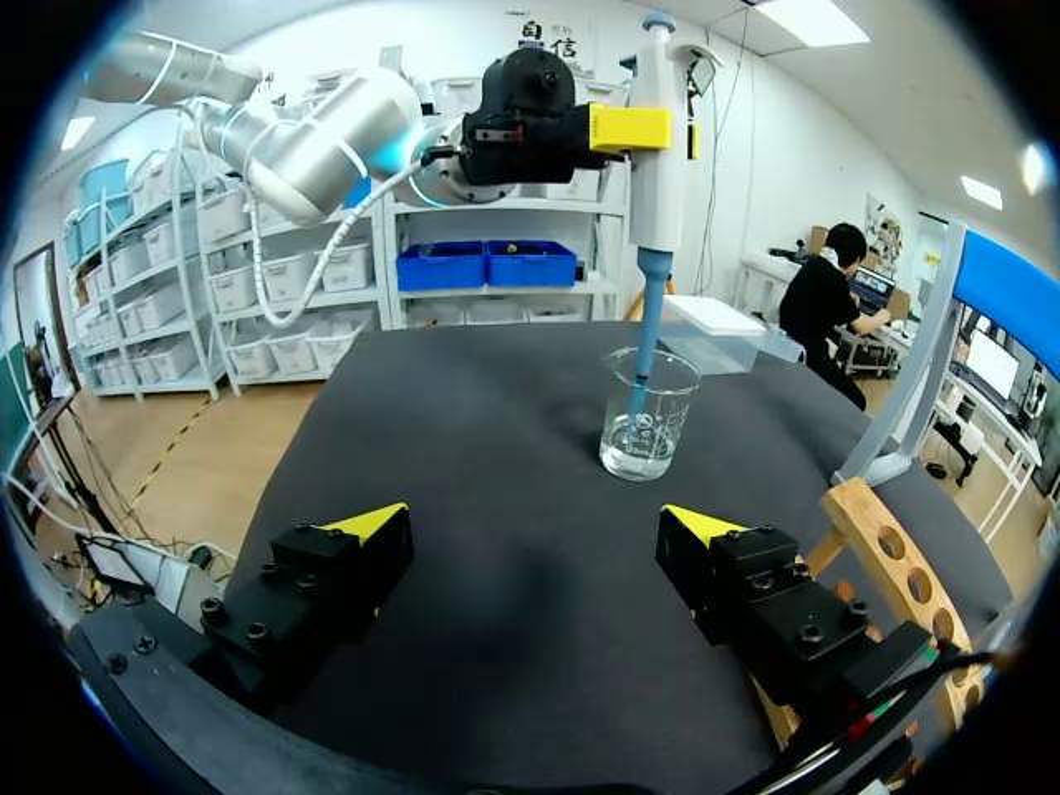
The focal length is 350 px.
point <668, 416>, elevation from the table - 0.061 m
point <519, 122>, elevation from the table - 0.237 m
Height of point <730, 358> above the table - 0.022 m
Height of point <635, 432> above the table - 0.045 m
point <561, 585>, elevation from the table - 0.000 m
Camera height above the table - 0.183 m
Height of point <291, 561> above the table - 0.108 m
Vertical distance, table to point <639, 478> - 0.000 m
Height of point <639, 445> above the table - 0.035 m
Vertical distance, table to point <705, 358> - 0.020 m
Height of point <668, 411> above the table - 0.064 m
